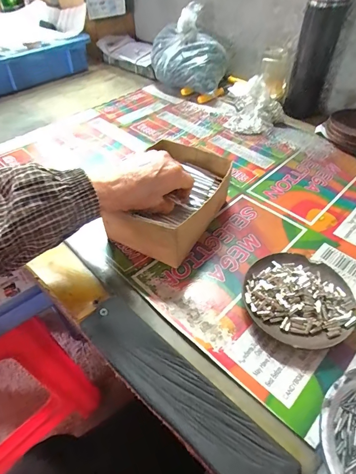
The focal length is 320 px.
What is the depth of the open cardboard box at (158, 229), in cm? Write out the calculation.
Edge pixels: (204, 150), (134, 250)
Physical size ~ 15.8 cm
Size in the image = sqrt((204 - 134)**2 + (250 - 150)**2) = 122 px
Distance from the camera = focal length * physical size / size in the image = 320 * 15.8 / 122 = 41.4 cm
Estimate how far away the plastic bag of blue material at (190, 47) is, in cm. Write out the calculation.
Edge pixels: (194, 1), (194, 91)
Physical size ~ 19.9 cm
Size in the image = 91 - 1 = 90 px
Distance from the camera = focal length * physical size / size in the image = 320 * 19.9 / 90 = 70.8 cm
